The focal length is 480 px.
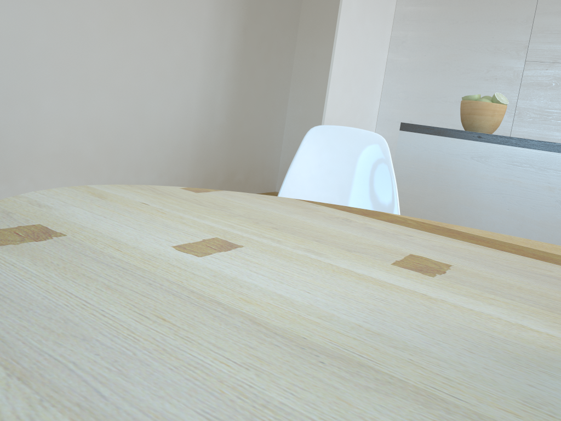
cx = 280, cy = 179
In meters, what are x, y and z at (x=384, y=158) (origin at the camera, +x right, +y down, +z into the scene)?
(0.33, -0.07, 1.54)

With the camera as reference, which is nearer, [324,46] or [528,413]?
[528,413]

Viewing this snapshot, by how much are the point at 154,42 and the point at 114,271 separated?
3.60m

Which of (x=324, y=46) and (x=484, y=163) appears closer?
(x=484, y=163)

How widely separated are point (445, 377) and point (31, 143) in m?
3.30

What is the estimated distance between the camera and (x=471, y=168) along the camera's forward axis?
7.16 ft

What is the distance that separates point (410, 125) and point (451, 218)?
18.9 inches

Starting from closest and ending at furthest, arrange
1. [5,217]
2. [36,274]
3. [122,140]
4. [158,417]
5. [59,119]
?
[158,417]
[36,274]
[5,217]
[59,119]
[122,140]

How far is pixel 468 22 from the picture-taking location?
12.7 ft

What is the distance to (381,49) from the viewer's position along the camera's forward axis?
4.10 meters

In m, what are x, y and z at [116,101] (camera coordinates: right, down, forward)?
(-1.23, -0.58, 3.63)

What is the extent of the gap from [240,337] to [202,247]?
25cm

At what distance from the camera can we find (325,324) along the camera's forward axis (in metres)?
0.45

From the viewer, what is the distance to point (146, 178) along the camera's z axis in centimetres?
401

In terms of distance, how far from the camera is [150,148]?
157 inches

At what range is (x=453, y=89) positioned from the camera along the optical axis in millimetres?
3946

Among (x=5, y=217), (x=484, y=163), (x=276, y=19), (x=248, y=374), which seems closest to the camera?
(x=248, y=374)

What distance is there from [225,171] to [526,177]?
126 inches

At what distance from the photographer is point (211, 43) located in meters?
4.34

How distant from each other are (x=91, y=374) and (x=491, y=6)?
13.6 ft

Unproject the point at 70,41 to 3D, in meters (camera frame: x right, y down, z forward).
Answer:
(-1.40, -0.93, 3.24)

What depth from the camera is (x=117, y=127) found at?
12.1ft
